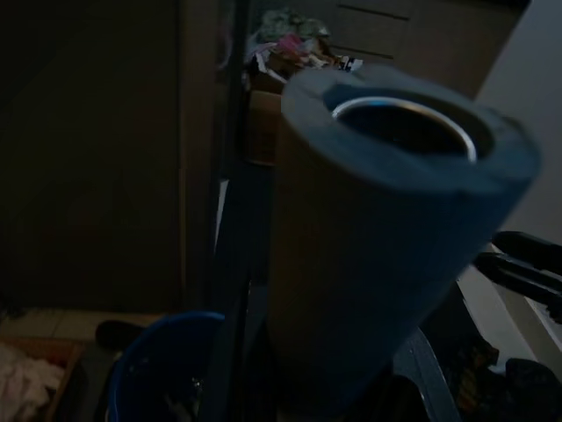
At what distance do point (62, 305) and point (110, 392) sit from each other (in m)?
0.429

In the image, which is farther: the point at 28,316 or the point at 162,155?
the point at 28,316

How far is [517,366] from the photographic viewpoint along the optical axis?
958mm

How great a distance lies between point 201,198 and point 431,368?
2.178 ft

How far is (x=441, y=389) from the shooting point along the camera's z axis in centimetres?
7.2

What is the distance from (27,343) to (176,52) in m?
0.644

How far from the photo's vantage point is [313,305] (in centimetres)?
6.2

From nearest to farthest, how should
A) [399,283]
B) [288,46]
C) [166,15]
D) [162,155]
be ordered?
[399,283]
[166,15]
[162,155]
[288,46]

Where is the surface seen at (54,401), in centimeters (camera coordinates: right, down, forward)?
(-41.4, 34.2, 63.6)

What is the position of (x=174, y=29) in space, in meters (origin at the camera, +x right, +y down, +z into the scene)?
(-0.156, -0.255, 0.500)

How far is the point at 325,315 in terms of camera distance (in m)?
0.062

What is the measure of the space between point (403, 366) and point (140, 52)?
569mm

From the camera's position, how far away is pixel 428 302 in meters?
0.060

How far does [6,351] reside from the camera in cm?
69.9

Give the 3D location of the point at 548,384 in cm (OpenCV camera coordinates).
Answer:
(69.2, 45.8, 93.7)

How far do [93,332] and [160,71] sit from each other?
68.7 cm

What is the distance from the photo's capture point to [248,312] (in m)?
0.074

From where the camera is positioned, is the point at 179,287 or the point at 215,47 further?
the point at 179,287

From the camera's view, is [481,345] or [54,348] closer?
[54,348]

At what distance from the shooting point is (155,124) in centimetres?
59.4

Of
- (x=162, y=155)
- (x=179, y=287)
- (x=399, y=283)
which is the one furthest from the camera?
(x=179, y=287)

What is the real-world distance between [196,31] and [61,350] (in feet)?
2.188

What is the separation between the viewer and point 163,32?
0.502 meters
